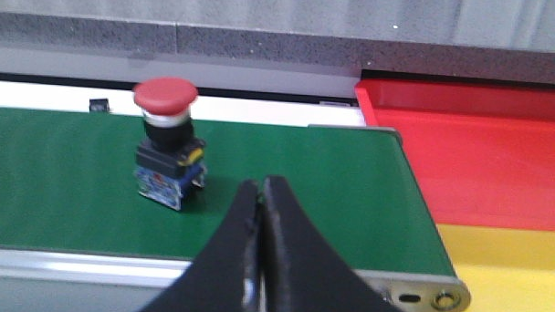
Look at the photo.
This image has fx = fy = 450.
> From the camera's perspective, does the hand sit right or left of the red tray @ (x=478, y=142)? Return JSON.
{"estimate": "left"}
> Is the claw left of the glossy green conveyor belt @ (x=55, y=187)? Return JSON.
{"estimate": false}
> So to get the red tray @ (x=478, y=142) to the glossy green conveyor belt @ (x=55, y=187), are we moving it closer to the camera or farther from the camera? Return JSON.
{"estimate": "closer"}
